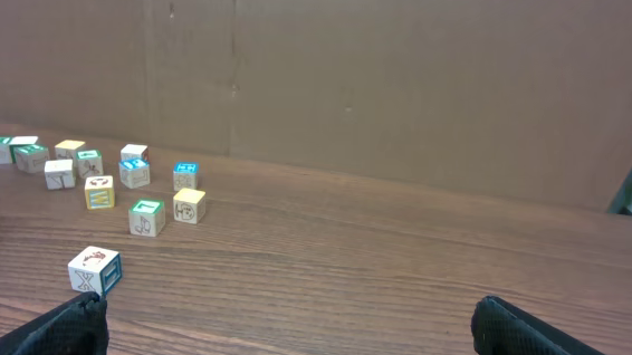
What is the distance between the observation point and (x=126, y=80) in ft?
1.95

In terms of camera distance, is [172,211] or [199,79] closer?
[172,211]

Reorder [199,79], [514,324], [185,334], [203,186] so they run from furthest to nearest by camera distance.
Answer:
[199,79]
[203,186]
[185,334]
[514,324]

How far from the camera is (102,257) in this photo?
320mm

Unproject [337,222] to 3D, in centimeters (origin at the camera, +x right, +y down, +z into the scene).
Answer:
(2.9, 6.1, 48.9)

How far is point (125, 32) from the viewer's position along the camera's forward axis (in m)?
0.56

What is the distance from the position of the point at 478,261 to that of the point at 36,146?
24.23 inches

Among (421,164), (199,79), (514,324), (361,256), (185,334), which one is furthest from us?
(421,164)

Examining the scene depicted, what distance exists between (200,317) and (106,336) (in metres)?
0.24

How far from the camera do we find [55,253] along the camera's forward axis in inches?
13.96

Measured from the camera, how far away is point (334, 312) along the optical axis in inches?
13.52

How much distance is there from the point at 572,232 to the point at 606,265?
0.08 meters

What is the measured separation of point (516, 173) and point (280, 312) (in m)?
0.49

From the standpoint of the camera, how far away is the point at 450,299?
15.09 inches

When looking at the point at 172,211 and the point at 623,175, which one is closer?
the point at 172,211

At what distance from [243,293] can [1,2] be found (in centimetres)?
62.7

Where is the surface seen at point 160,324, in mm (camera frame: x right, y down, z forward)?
(-133, 125, 300)

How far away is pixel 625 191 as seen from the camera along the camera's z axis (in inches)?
24.93

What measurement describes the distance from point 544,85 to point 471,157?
14.8 cm

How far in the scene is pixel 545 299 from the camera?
0.41 metres

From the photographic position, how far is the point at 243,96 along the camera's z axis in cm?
59.2

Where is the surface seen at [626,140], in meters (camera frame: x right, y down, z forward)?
(0.495, -0.060, 0.594)

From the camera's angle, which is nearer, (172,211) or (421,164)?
(172,211)
